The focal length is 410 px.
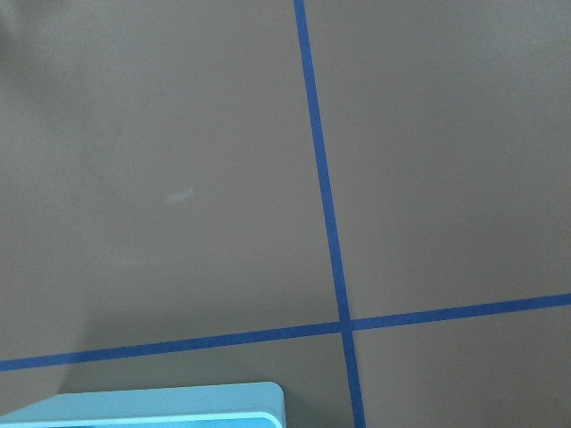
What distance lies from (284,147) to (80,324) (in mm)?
262

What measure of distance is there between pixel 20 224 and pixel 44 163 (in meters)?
0.065

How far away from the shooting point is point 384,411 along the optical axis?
1.235 feet

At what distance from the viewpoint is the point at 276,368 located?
1.268 ft

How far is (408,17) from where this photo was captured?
0.404 m

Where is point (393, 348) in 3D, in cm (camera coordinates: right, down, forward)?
(9.9, 12.2, 38.0)

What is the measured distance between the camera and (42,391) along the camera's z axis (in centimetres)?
40.0

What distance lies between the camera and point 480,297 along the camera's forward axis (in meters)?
0.378

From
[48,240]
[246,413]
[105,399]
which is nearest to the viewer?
[246,413]

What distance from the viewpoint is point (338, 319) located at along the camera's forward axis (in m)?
0.386

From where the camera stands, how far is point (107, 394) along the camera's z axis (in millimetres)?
381

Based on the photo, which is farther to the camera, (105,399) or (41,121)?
(41,121)

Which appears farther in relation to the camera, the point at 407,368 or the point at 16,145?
the point at 16,145

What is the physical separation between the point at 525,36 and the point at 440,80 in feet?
0.301

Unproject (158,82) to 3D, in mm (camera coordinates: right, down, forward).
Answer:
(-128, -134, 416)

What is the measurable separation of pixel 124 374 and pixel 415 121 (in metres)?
0.369

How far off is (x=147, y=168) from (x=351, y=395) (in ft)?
0.952

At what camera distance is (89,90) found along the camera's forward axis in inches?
16.56

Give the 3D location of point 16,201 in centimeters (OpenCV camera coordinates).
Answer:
(-27.2, -1.5, 41.7)

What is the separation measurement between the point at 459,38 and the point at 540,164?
0.142 meters

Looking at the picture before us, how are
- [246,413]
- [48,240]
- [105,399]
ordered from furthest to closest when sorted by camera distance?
[48,240], [105,399], [246,413]

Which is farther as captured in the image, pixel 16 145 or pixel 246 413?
pixel 16 145

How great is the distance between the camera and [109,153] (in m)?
0.414
